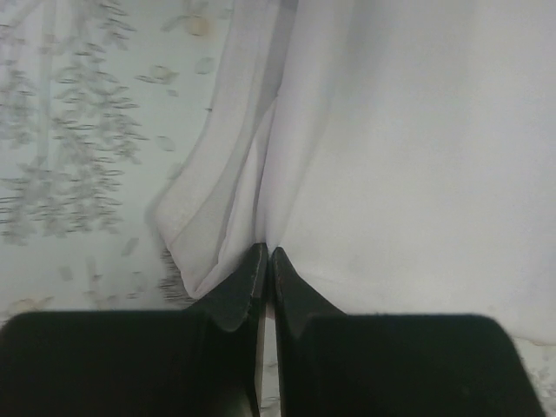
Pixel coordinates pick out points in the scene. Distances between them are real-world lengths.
I want to know how far point <443, 280> is from point <170, 154>.
Answer: 15.5 cm
Do you think point <535, 175> or point <170, 154> is closer to the camera?
Answer: point <170, 154>
What's the distance from my viewpoint to point <120, 196>?
Answer: 14.1 cm
I want the one farther from the camera, point <149, 95> or point <472, 216>.
Answer: point <472, 216>
Find the distance between point <33, 207> and point <535, 175>.
Answer: 25.0 cm
